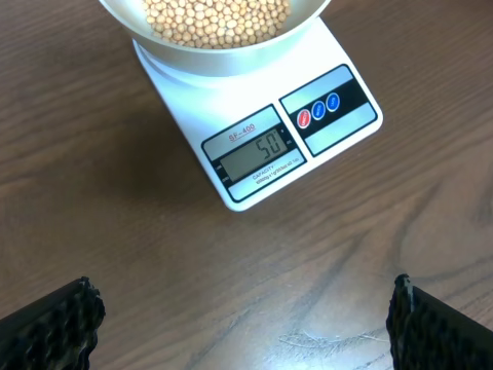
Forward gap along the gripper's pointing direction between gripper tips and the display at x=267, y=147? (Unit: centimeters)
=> About 18.4 centimeters
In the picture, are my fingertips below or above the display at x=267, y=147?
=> Below
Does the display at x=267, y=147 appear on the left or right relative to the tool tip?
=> Right
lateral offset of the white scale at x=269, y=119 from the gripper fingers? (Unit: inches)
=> 0.7 inches right
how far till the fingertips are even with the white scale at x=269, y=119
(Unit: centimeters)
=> About 19.6 centimeters
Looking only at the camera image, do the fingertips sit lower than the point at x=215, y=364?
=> No
